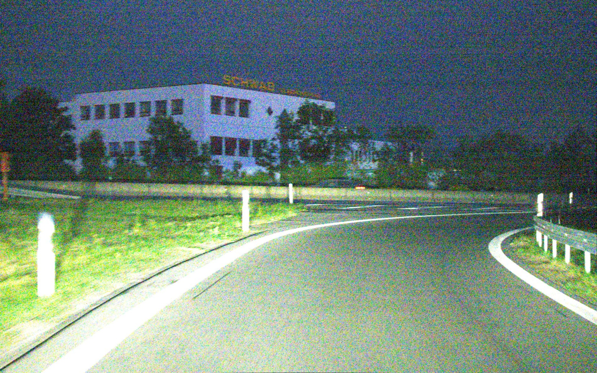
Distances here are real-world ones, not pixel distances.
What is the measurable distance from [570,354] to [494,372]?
136 centimetres

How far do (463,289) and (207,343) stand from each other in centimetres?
629

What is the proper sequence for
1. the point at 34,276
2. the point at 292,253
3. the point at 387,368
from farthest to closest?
the point at 292,253
the point at 34,276
the point at 387,368

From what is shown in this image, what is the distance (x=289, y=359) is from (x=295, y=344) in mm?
748

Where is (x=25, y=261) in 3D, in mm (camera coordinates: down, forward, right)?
(1222, 16636, -4230)

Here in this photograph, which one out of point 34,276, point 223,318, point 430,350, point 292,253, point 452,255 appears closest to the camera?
point 430,350

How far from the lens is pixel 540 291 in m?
15.3

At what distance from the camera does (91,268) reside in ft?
52.3

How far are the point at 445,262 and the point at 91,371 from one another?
1268 cm

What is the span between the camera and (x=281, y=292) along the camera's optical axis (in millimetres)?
13653

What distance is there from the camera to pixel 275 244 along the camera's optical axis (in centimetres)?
2230

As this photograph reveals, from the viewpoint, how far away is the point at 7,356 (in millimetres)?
8899

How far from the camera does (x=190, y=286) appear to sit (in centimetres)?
1394

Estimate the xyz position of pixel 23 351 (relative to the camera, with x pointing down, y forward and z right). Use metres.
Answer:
(1.42, 9.08, -2.33)

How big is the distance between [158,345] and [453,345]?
2.72 metres

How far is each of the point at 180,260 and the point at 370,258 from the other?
3.81 meters

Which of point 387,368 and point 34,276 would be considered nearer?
point 387,368

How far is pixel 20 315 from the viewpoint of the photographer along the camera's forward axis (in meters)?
10.9

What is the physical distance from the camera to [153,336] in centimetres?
985

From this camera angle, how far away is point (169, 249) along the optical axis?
768 inches

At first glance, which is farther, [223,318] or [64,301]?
[64,301]

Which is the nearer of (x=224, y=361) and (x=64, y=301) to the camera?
(x=224, y=361)

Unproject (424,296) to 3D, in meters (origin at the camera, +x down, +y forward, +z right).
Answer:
(1.48, 13.96, 1.67)
